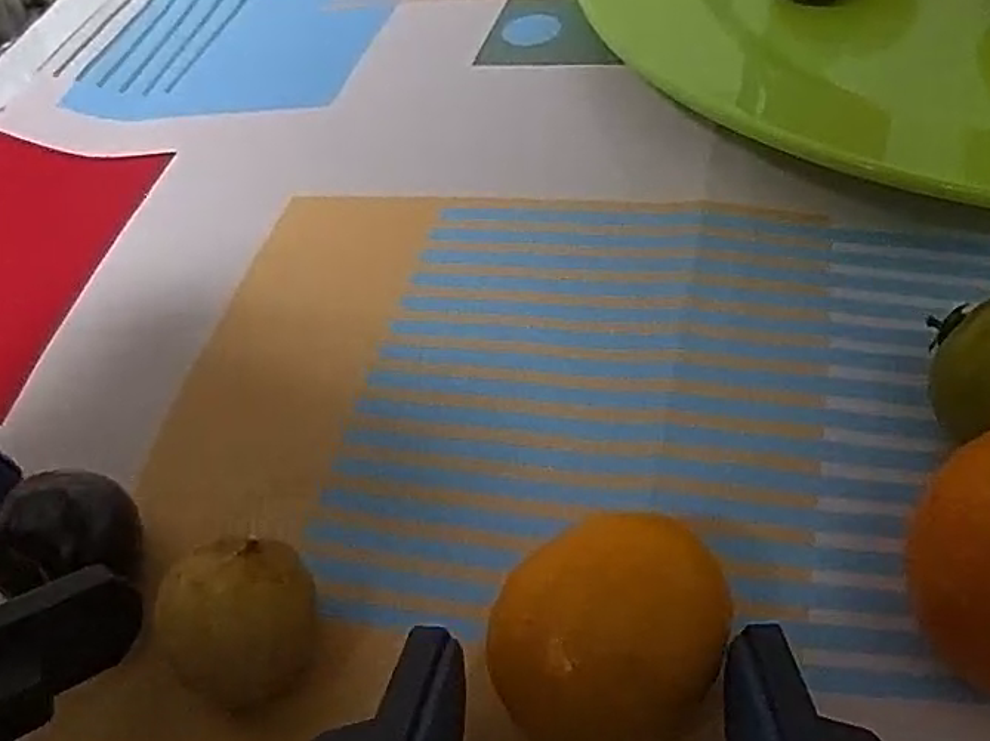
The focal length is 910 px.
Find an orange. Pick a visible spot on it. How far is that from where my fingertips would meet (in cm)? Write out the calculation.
Where the fingertips would meet: at (601, 657), depth ≈ 12.9 cm
Orange: at (611, 633), depth ≈ 11.1 cm
Ahead = object depth − fingertip depth = 11.1 − 12.9 = -1.8 cm
Right of the fingertips ≈ 0.1 cm
Down from the fingertips ≈ -0.8 cm
Total distance = √(ahead² + right² + down²) = √((-1.8)² + 0.1² + (-0.8)²) = 2.0 cm
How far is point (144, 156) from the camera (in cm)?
23.6
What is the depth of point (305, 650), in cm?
13.1
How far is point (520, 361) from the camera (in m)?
0.172
